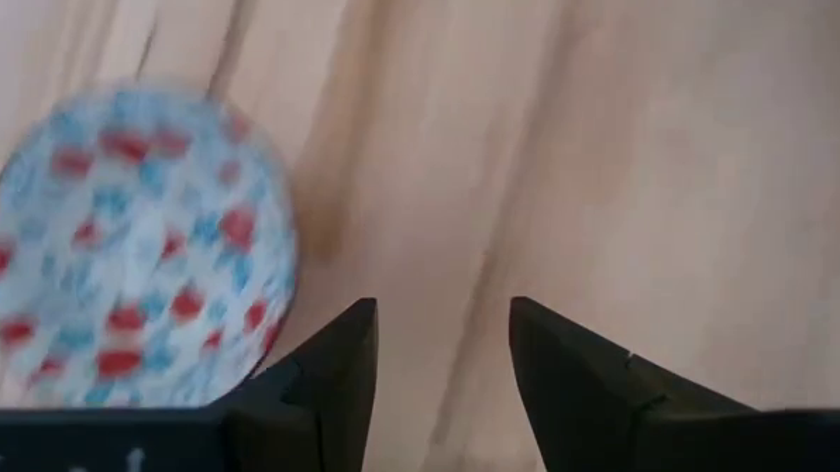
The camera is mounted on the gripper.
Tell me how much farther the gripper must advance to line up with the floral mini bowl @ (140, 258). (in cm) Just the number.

7.6

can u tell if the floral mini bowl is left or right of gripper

left

